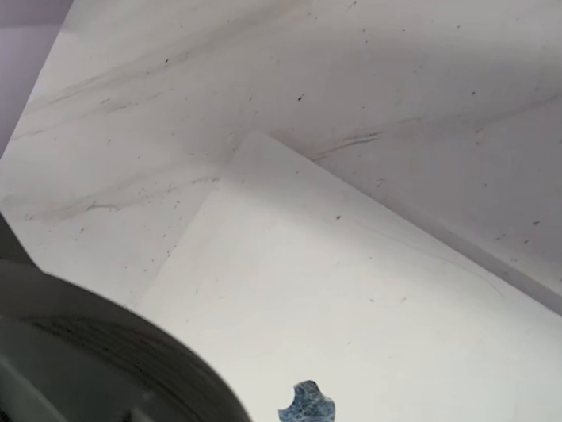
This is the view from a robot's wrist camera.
<question>What's the camera's distance to the point at (497, 97)? Answer in millimetres. A rough figure will do. Spell it out.</question>
<answer>three hundred sixteen millimetres</answer>
<question>does the camera sit more than 200 millimetres from the point at (484, 201)
Return a boolean.</question>
<answer>true</answer>
<question>what depth is the point at (161, 255) at
Answer in millimetres. A rough figure will do. Spell it out.</question>
<answer>four hundred three millimetres</answer>
<question>From the camera's point of view, is the point at (485, 362) or the point at (75, 175) farther away?</question>
<answer>the point at (75, 175)</answer>
<question>Quick one: depth of the point at (42, 54)? Answer in millimetres. A rough figure will do. Spell it out.</question>
<answer>six hundred forty-nine millimetres</answer>
<question>How far from the camera would you say the point at (233, 297) is? Answer in millimetres. A rough figure will do. Spell it out.</question>
<answer>three hundred forty millimetres</answer>
